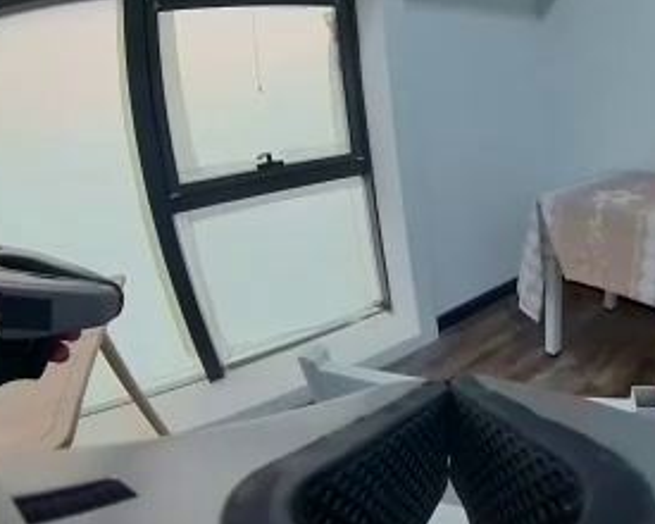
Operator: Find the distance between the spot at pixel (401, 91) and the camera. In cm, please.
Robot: Roughly 130.6 cm.
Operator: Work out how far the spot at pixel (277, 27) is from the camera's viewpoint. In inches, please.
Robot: The spot at pixel (277, 27) sits about 54.3 in away.
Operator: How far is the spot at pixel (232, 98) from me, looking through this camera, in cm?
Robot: The depth is 144.0 cm.
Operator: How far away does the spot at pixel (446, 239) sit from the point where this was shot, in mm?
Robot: Roughly 1612 mm from the viewpoint.
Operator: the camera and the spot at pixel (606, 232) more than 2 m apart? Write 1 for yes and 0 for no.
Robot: 0
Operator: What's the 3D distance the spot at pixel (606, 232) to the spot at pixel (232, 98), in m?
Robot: I'd say 1.496 m.
